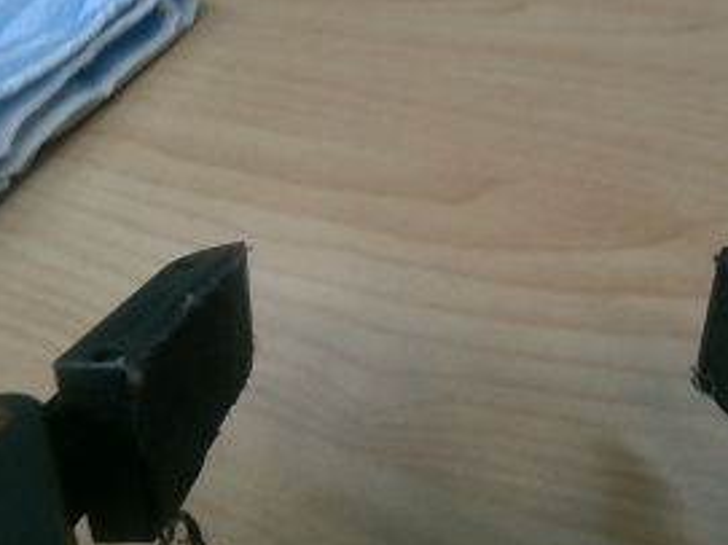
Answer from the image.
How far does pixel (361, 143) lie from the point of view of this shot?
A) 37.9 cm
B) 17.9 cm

B

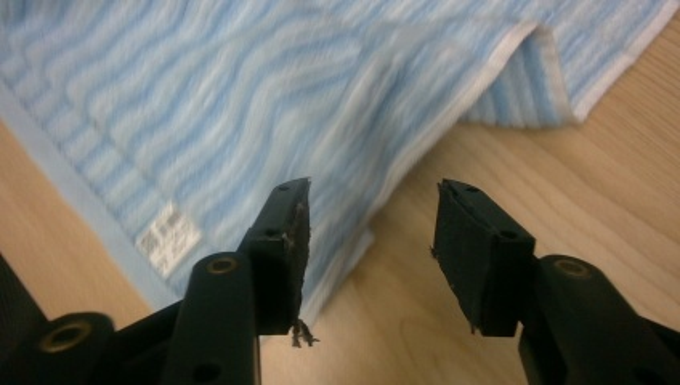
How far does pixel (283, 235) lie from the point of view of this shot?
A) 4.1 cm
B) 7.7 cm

B

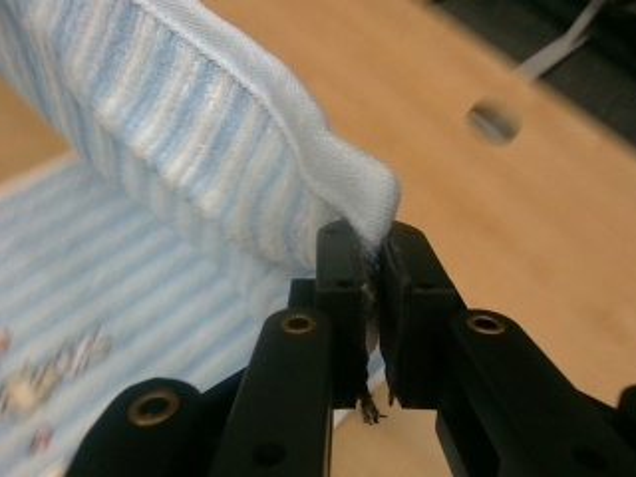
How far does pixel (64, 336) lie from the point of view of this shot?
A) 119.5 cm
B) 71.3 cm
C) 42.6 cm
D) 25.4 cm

D

